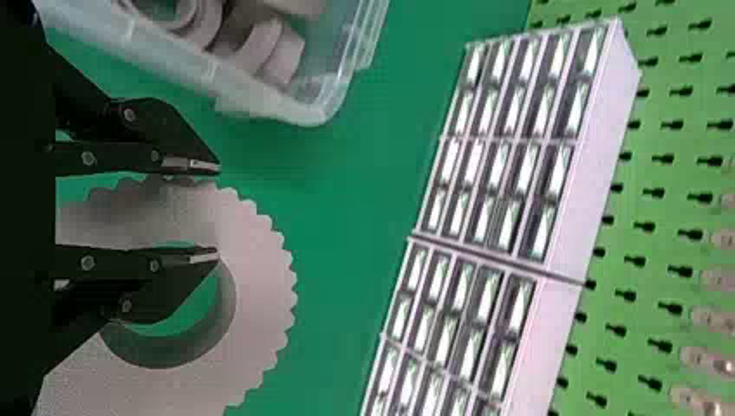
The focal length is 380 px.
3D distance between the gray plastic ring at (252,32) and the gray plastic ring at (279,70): 37 mm
